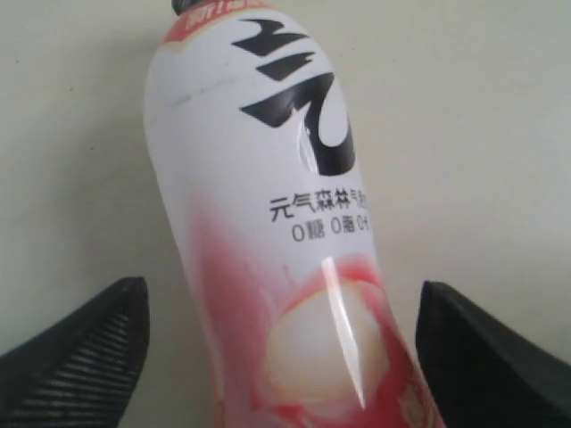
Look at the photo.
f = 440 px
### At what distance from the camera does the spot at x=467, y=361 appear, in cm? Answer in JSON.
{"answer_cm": 9.3}

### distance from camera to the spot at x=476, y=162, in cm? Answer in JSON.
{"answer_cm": 18.4}

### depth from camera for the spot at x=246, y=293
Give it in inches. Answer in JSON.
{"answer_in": 4.3}

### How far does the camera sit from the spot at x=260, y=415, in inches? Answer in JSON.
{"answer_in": 4.1}

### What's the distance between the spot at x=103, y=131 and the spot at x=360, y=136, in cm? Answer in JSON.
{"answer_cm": 10.9}

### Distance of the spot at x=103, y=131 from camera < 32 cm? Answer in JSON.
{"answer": true}

